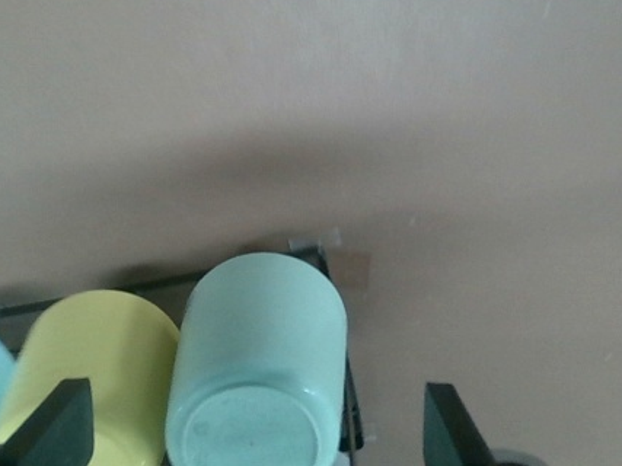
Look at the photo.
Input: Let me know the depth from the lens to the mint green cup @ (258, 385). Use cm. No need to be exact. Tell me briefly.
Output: The depth of the mint green cup @ (258, 385) is 19 centimeters.
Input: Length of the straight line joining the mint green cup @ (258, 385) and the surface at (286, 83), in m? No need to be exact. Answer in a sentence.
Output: The distance of the mint green cup @ (258, 385) from the surface at (286, 83) is about 0.18 meters.
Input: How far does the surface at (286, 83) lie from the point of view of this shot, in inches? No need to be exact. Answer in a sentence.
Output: The surface at (286, 83) appears at a camera distance of 12 inches.
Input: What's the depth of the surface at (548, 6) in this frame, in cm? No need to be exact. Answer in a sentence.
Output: The estimated depth of the surface at (548, 6) from the camera is 30 centimeters.
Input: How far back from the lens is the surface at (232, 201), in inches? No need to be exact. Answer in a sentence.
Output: The surface at (232, 201) appears at a camera distance of 13 inches.
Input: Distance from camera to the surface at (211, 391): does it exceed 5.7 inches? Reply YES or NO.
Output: YES
